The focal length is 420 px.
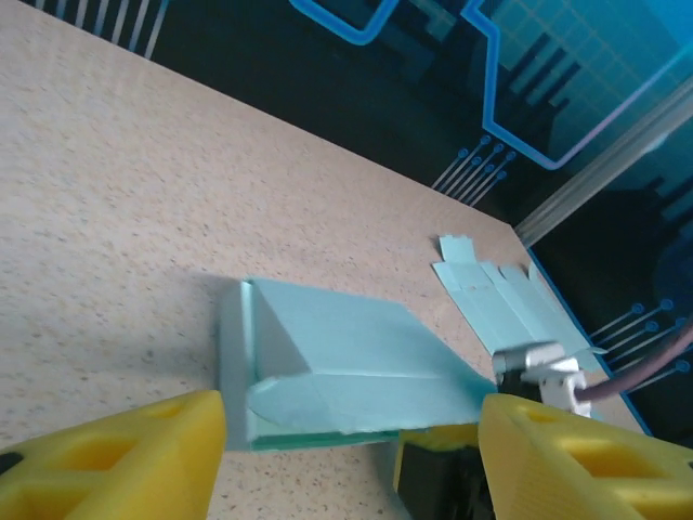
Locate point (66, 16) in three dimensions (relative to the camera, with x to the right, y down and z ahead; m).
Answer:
(-0.314, -0.272, 0.468)

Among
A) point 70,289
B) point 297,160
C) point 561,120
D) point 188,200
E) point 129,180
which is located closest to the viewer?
point 70,289

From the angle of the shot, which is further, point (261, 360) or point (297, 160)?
point (297, 160)

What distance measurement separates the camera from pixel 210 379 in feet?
0.964

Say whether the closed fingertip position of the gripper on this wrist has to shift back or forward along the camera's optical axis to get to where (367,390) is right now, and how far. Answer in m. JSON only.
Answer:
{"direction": "forward", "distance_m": 0.116}

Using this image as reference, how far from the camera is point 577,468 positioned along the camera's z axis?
61mm

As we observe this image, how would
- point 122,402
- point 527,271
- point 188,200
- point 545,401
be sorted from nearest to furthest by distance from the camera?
point 545,401, point 122,402, point 188,200, point 527,271

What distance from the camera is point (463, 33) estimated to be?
0.583 metres

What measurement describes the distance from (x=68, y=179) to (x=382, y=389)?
11.78 inches

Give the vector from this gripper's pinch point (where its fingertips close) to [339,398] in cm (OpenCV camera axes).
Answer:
(-0.5, 3.0, 10.2)

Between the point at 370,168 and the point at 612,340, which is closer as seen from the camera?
the point at 370,168

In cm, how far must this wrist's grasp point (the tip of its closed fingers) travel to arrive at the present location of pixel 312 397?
10.2

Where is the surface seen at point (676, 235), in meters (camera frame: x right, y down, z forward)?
(0.557, -0.040, 0.705)

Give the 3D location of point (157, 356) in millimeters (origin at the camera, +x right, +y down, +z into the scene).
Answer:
(-127, 66, 283)

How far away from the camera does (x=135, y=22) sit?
48.7 centimetres

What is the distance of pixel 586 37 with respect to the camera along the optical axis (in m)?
0.627

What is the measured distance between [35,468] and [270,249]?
36.1cm

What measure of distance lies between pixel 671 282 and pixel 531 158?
31.3 centimetres

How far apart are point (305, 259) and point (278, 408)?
0.265 m

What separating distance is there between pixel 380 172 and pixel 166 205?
40.1 cm

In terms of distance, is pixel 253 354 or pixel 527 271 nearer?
pixel 253 354

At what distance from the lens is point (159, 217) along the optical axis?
364mm

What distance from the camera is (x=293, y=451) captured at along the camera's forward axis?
0.294 m

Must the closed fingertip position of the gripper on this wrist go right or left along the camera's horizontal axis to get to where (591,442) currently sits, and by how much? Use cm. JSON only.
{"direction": "right", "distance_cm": 4.0}

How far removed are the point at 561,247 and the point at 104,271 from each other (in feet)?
2.746

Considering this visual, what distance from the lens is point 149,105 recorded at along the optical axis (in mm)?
458

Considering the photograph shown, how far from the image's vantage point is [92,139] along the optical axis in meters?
0.378
